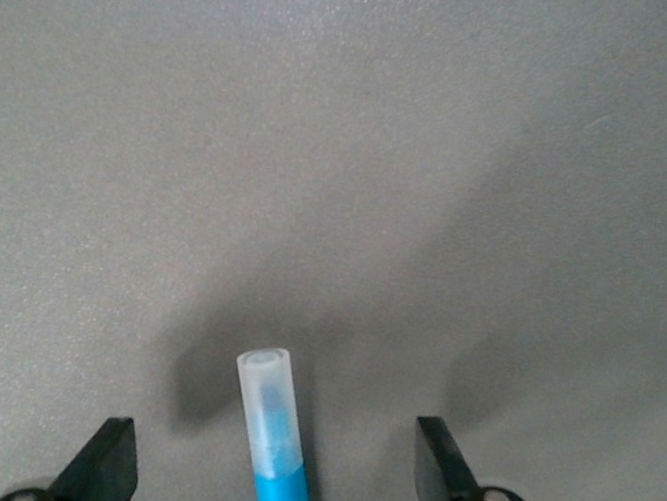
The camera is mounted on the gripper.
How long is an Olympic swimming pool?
50 metres
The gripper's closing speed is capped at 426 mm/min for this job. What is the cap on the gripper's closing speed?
426 mm/min
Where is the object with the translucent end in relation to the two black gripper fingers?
Between the two fingers
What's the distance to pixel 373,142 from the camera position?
6.0 inches
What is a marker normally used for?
Writing or drawing
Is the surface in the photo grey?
Yes, it is grey
